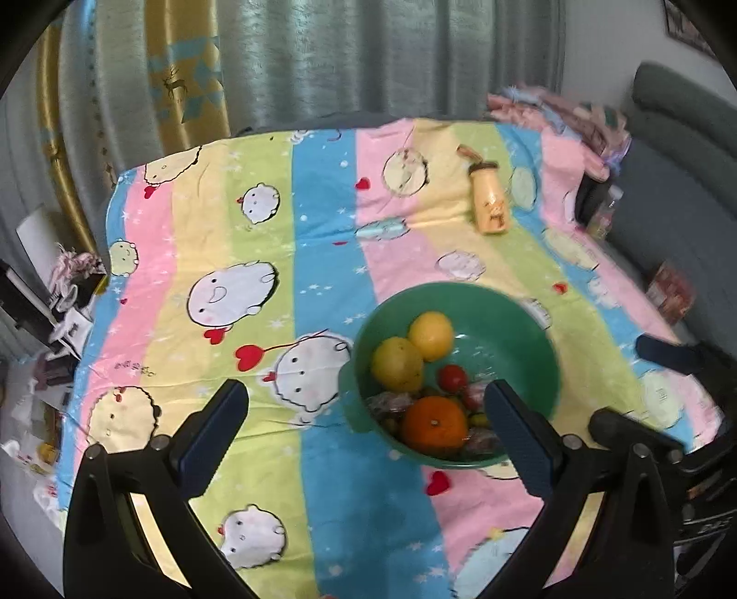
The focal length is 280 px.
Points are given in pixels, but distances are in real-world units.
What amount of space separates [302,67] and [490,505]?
1058 millimetres

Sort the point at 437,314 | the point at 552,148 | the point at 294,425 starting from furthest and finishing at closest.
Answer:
the point at 552,148 > the point at 437,314 > the point at 294,425

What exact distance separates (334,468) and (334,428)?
4.4cm

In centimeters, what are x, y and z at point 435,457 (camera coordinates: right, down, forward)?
(5.8, 13.7, 21.7)

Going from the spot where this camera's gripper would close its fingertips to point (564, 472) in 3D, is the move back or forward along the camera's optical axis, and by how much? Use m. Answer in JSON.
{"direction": "back", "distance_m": 0.079}

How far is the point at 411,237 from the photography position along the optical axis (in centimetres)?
51.3

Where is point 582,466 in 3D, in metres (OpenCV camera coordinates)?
(0.059, 0.046, 0.051)

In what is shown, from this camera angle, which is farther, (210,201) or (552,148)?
(552,148)

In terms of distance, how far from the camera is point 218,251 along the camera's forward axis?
483 mm

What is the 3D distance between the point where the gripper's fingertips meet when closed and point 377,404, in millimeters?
143

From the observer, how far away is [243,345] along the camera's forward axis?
350mm

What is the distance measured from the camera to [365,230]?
1.752 ft

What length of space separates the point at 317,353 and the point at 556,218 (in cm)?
66.8

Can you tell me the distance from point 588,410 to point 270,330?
1.422 feet

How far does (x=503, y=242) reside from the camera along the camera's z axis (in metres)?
0.497

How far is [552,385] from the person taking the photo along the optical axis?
224 millimetres

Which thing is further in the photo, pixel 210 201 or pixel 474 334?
pixel 210 201

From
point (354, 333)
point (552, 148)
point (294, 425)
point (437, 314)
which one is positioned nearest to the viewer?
point (294, 425)

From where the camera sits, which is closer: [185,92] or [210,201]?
[210,201]

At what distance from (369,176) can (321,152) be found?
103 millimetres

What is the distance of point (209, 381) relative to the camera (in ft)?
1.012

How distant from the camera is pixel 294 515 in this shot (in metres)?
0.206

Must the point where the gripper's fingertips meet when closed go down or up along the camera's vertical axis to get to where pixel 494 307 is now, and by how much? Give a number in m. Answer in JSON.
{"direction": "up", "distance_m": 0.028}

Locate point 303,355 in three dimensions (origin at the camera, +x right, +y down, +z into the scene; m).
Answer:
(-0.082, 0.067, 0.339)

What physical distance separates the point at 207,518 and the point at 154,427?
139 mm

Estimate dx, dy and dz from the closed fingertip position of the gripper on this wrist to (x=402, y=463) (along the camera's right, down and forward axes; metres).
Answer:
(0.032, 0.126, 0.114)

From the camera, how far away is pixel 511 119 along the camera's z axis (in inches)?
21.86
